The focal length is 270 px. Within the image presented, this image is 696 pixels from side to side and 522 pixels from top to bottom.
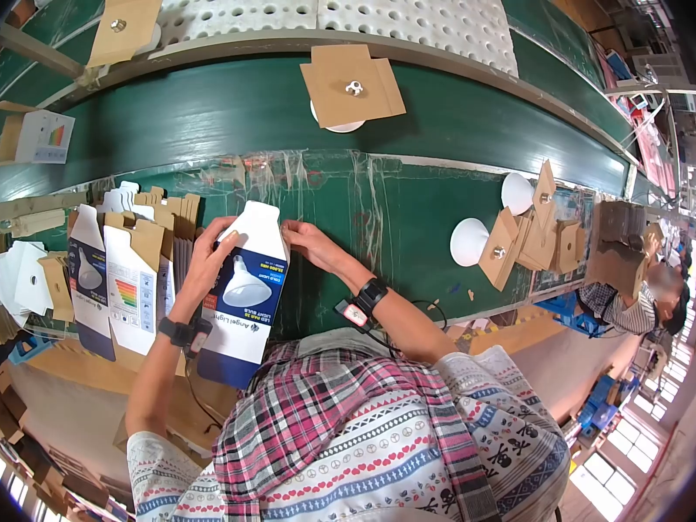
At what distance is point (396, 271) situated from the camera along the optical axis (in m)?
0.591

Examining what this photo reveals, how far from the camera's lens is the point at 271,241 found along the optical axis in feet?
1.296

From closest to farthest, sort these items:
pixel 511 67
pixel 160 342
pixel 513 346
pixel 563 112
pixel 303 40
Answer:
pixel 160 342 < pixel 303 40 < pixel 511 67 < pixel 563 112 < pixel 513 346

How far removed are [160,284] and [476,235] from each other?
2.212ft

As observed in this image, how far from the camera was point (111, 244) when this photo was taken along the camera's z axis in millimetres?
329

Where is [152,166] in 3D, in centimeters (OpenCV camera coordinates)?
(-39.0, -18.6, 40.6)

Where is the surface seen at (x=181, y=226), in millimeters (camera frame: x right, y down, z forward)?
(-319, -63, 440)

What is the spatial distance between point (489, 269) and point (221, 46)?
0.689 meters

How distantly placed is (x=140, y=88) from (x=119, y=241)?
1.094 ft

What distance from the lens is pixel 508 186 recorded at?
584 mm

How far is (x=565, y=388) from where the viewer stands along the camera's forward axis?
1.993 meters

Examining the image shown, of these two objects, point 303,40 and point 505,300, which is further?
point 505,300

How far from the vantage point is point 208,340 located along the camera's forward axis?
41.2cm

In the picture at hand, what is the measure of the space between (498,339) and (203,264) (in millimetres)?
1931

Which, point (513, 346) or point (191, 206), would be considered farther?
point (513, 346)

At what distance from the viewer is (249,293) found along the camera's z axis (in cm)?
40.5

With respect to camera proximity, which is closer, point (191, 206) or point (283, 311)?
point (191, 206)

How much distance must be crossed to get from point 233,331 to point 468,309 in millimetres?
577

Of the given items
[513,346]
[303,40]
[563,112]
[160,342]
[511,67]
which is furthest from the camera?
[513,346]

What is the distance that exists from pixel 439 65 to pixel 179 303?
0.656m

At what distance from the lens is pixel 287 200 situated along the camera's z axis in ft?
1.633

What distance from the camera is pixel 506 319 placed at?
58.69 inches

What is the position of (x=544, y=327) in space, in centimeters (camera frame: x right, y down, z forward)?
(176.4, 61.2, 188.2)
